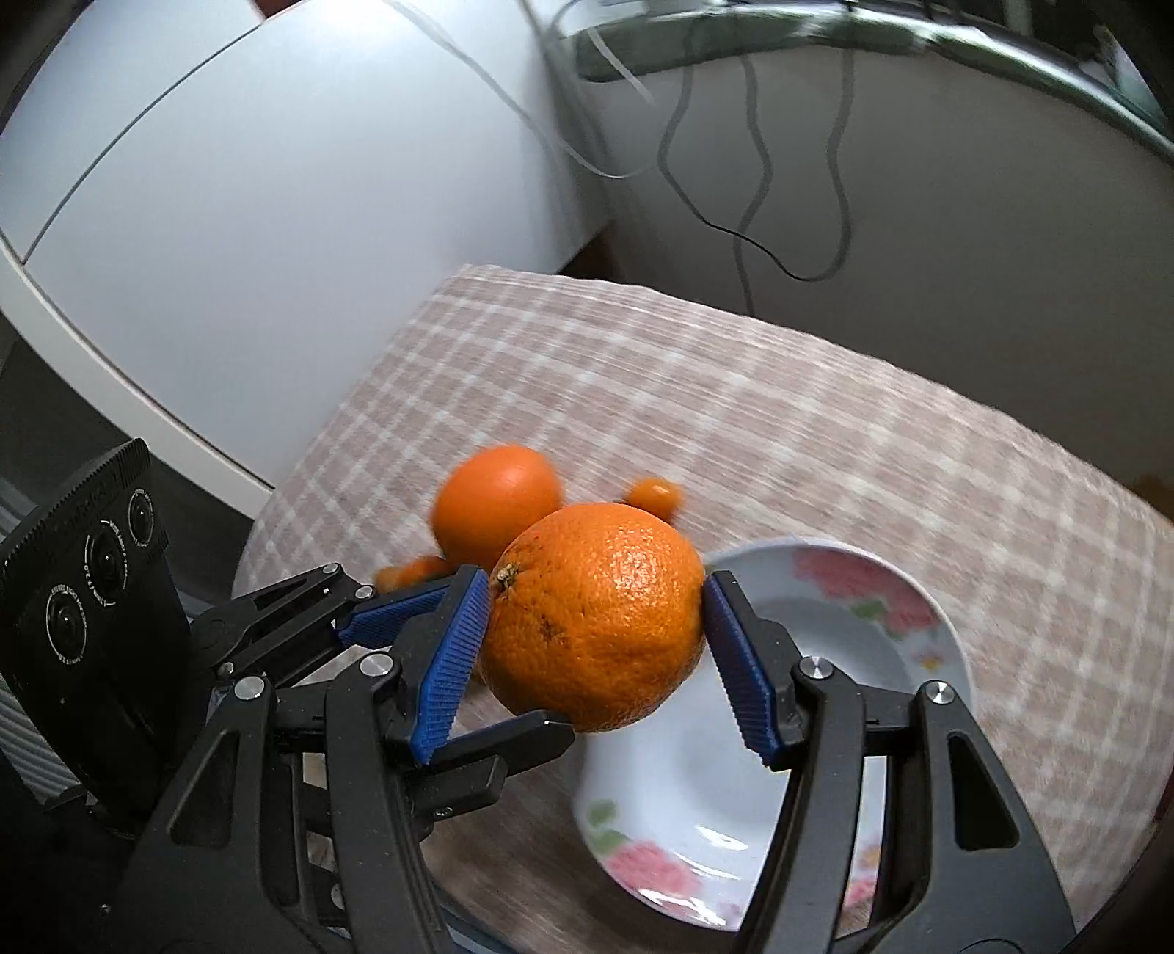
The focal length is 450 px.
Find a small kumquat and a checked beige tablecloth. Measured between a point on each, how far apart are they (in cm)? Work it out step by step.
Small kumquat: at (654, 496), depth ≈ 23.7 cm
Checked beige tablecloth: at (808, 412), depth ≈ 25.0 cm
Offset in the image plane ≈ 11.0 cm
Depth offset = 25.0 − 23.7 = 1.3 cm
Straight-line distance = √(offset in the image plane² + depth offset²) = √(11.0² + 1.3²) = 11.1 cm
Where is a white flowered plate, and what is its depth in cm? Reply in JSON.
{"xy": [947, 632], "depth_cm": 13.8}
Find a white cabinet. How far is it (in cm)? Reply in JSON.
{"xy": [257, 221], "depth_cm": 29.6}
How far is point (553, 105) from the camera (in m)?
0.48
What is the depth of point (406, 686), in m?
0.07
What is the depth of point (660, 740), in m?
0.18
